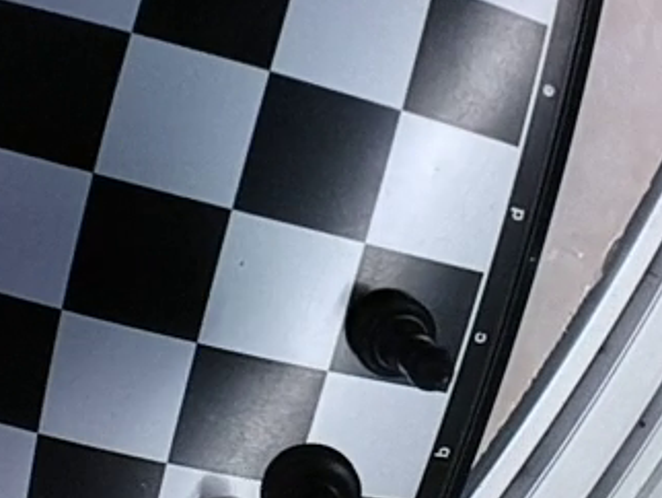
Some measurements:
- pixel 40,385 depth estimate: 15.6 cm
- camera-to-pixel 412,336 distance: 15.8 cm
- pixel 558,73 camera distance: 17.1 cm
- depth reading for pixel 599,163: 19.6 cm
- viewer distance to pixel 179,208: 15.6 cm
- 3D distance between pixel 599,163 and pixel 155,383: 13.3 cm
- 3D dist pixel 558,73 to pixel 196,317: 10.5 cm
- pixel 196,317 distance from lens: 16.1 cm
